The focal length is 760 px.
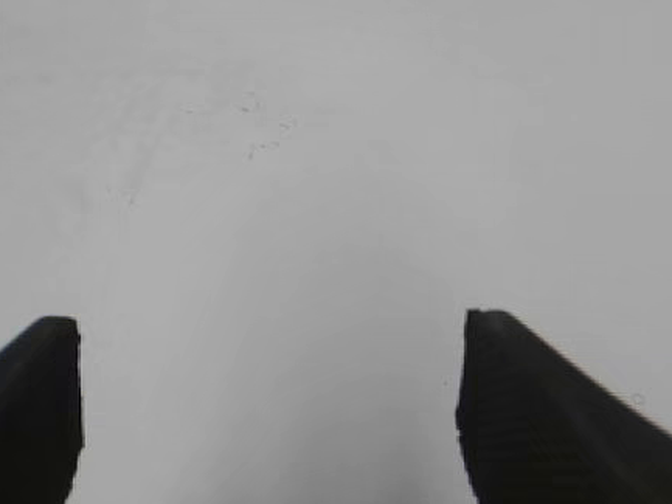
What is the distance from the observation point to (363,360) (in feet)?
1.28

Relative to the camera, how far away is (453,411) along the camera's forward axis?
37.9 cm

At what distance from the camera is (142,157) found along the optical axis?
1.471 ft

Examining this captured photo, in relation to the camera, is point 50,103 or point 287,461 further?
point 50,103

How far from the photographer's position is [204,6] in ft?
1.73

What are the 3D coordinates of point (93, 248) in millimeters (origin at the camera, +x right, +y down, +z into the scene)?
(-133, -2, 411)

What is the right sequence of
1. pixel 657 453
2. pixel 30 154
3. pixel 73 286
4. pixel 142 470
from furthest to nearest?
1. pixel 30 154
2. pixel 73 286
3. pixel 142 470
4. pixel 657 453

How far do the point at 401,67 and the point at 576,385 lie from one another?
43.5cm

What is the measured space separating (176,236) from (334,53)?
180 millimetres

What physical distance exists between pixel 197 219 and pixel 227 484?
14.9 centimetres

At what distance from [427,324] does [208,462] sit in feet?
0.43

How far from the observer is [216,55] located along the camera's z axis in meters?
0.50

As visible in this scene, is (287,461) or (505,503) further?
(287,461)

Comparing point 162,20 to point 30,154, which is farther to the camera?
point 162,20

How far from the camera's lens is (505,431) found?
0.11 metres

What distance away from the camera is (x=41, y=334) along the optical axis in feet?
0.35

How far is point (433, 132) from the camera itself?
0.48 metres

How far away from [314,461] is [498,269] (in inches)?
5.85

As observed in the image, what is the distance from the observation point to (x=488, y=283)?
16.58 inches

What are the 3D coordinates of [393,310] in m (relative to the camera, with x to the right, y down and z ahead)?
(0.030, 0.031, 0.406)

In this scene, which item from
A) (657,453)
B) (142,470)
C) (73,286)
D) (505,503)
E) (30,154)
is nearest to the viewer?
(657,453)

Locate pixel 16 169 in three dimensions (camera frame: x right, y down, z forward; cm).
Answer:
(-18.8, -4.8, 43.5)

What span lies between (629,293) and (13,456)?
1.272 ft
